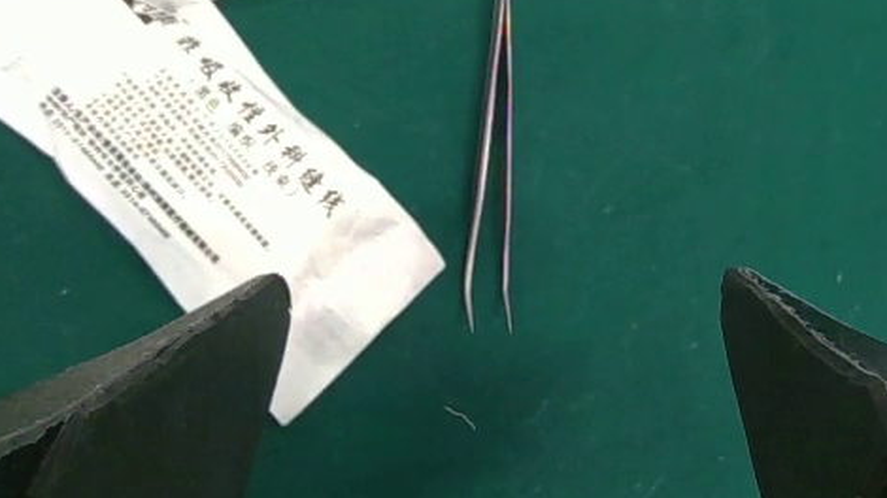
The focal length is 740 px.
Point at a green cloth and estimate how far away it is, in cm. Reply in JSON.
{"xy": [780, 80], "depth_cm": 26.3}
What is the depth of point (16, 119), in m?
0.173
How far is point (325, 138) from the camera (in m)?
0.201
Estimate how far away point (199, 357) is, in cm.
10.7
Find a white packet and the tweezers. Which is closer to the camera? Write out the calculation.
White packet: at (83, 68), depth ≈ 17.9 cm
Tweezers: at (502, 12), depth ≈ 22.6 cm
Comparison: 17.9 < 22.6
Closer: white packet
